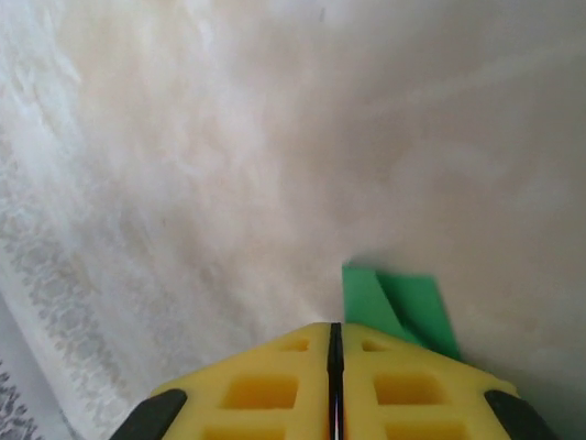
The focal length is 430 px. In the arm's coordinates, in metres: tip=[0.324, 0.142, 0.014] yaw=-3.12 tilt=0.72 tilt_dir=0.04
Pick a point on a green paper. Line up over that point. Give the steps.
Green paper: pixel (399, 305)
Going straight down, the gripper lands at: (351, 332)
Offset right in the picture ≈ 0.011 m
Offset up in the picture ≈ 0.016 m
Picture right, in the arm's axes = (cos(yaw), sin(yaw)) = (cos(-3.12), sin(-3.12)) = (-1.000, -0.022)
Picture up, in the arm's axes = (-sin(yaw), cos(yaw)) = (0.022, -1.000)
Move = offset right × picture right + offset up × picture up = 0.011 × (-1.000, -0.022) + 0.016 × (0.022, -1.000) = (-0.011, -0.016) m
New position = tip + move = (0.324, 0.142) + (-0.011, -0.016) = (0.313, 0.126) m
Length of the move = √((-0.011)² + (-0.016)²) = 0.019 m
Lined up before the move (within 0.02 m)? 0.019 < 0.02, so yes
